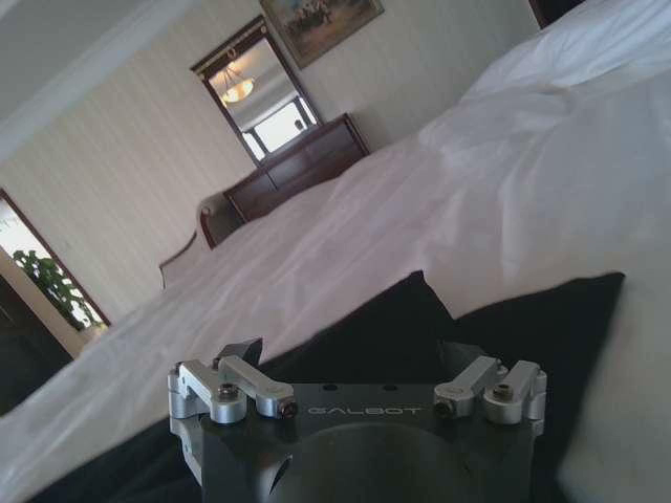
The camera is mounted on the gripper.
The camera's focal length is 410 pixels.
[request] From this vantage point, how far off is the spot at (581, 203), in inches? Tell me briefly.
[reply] The estimated depth of the spot at (581, 203) from the camera is 11.1 in.
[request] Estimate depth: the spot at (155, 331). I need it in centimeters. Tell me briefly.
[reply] From where the picture was taken, the spot at (155, 331) is about 78.2 cm away.
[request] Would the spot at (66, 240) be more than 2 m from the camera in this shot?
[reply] yes
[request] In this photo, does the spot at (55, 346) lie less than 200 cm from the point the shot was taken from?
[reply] no
